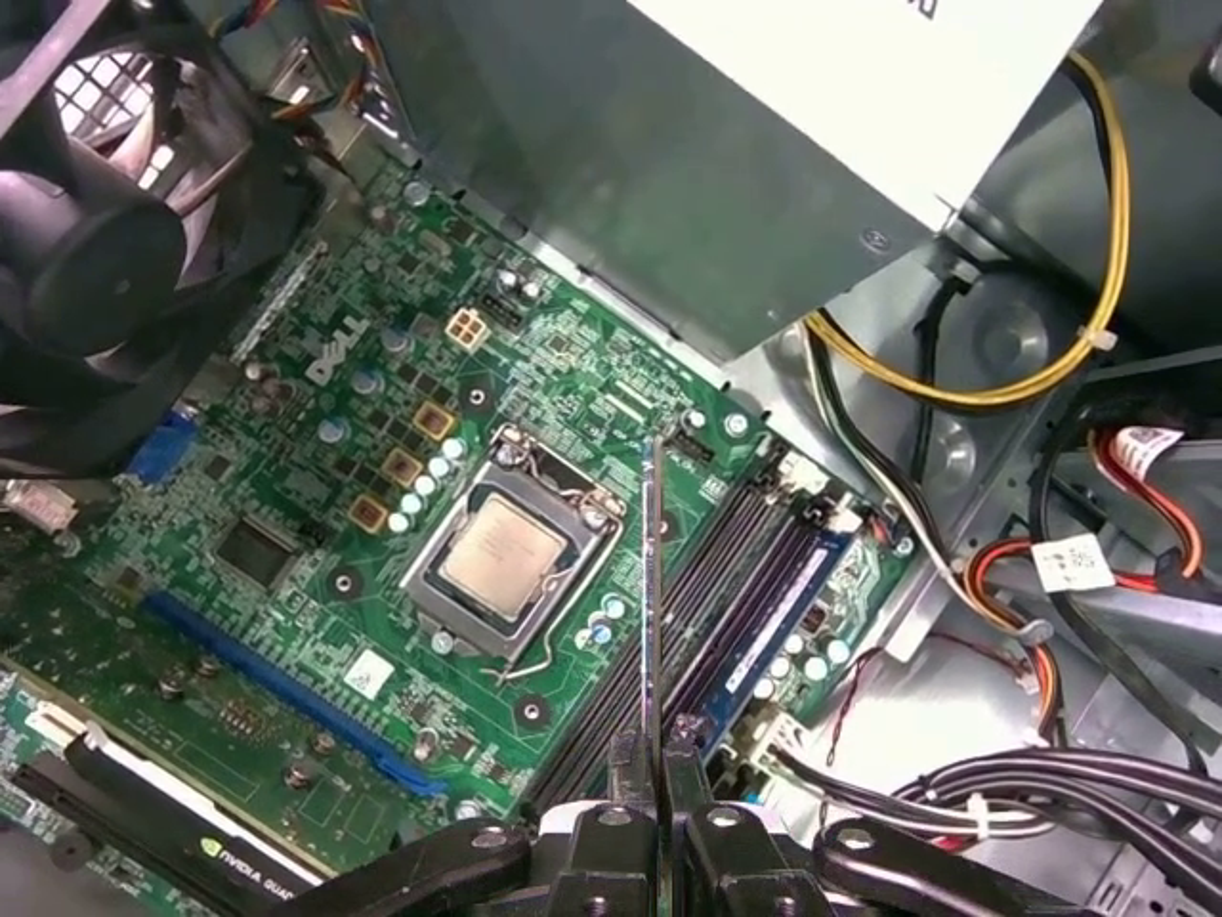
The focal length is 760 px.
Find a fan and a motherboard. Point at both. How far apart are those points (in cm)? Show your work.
Fan: at (128, 281), depth ≈ 15.2 cm
Motherboard: at (350, 606), depth ≈ 24.9 cm
Gap across the image ≈ 8.4 cm
Depth gap = 24.9 - 15.2 = 9.7 cm
Distance = sqrt(gap across the image^2 + depth gap^2) = sqrt(8.4^2 + 9.7^2) = 12.8 cm
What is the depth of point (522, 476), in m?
0.250
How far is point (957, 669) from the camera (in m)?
0.281
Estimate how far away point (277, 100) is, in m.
0.203
